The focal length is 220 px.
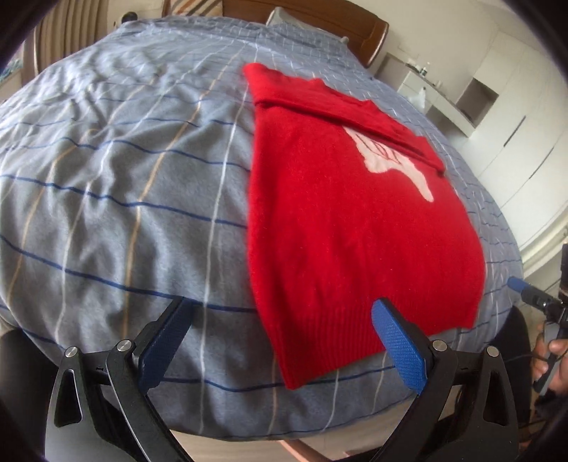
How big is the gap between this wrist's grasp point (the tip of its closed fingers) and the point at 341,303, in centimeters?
4.1

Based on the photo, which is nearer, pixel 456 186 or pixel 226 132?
pixel 226 132

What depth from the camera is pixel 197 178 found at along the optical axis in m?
0.14

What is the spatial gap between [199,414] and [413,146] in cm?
42.6

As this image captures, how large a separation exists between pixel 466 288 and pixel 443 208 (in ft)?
0.35

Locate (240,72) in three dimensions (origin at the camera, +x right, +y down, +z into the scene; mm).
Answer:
(-69, -281, 297)

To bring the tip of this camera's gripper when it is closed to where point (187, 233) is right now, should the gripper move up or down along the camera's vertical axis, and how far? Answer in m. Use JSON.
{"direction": "up", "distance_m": 0.036}

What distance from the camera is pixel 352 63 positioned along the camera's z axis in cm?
93.5

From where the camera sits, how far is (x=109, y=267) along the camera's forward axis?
0.09 metres

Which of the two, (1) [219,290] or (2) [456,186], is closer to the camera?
(1) [219,290]

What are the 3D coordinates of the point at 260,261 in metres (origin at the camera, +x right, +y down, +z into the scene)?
(-0.012, 0.014, 0.126)

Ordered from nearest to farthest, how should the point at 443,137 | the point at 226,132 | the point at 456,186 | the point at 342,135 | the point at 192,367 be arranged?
the point at 192,367, the point at 226,132, the point at 342,135, the point at 456,186, the point at 443,137

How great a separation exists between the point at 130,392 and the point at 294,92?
0.33 meters

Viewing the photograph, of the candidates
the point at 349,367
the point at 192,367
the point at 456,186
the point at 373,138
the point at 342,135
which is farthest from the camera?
the point at 456,186

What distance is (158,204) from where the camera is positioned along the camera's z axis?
0.384ft

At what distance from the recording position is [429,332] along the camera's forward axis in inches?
6.42

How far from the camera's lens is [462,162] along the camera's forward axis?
0.49 m

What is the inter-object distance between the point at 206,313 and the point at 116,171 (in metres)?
0.11

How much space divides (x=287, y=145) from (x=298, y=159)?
0.02m

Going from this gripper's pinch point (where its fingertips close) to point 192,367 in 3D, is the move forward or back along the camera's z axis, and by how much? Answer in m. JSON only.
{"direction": "back", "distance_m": 0.032}

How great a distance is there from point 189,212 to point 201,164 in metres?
0.04

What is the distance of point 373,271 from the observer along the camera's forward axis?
14.6 cm

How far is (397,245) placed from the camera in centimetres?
16.2

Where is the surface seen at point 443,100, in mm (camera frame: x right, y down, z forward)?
(1486, -1238, 1291)

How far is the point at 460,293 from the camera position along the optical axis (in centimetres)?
18.3

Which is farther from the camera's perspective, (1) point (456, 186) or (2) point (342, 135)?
(1) point (456, 186)

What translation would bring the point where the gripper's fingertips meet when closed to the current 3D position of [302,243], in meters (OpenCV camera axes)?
(0.013, -0.030, 0.006)
